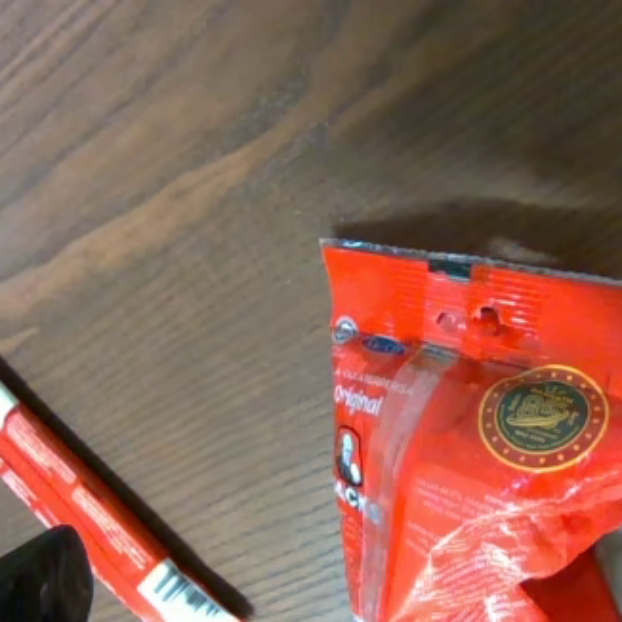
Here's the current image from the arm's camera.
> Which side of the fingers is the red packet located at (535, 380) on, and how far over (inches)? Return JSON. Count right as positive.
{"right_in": 1.3}
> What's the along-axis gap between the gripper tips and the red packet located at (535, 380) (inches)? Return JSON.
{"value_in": 1.9}
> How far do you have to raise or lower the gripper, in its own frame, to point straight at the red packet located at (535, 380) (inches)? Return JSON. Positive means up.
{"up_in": 0.3}
